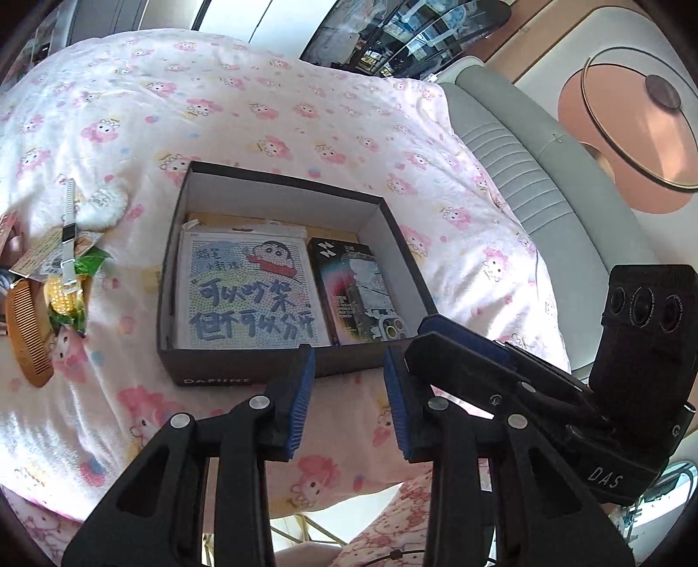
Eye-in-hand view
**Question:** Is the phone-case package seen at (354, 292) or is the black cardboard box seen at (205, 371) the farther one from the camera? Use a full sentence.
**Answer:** Between the phone-case package seen at (354, 292) and the black cardboard box seen at (205, 371), the greater distance from the camera belongs to the phone-case package.

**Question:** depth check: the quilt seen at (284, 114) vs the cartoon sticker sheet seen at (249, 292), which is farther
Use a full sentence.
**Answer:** Of the quilt seen at (284, 114) and the cartoon sticker sheet seen at (249, 292), the one sitting further away is the quilt.

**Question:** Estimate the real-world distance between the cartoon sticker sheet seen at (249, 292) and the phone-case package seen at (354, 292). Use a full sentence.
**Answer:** As the crow flies, the cartoon sticker sheet seen at (249, 292) to the phone-case package seen at (354, 292) is 137 millimeters.

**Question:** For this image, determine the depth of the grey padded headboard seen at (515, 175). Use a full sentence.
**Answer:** From the viewpoint of this photo, the grey padded headboard seen at (515, 175) is 792 millimeters away.

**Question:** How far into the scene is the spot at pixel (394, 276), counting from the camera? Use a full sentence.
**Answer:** The spot at pixel (394, 276) lies at roughly 390 millimeters from the camera.

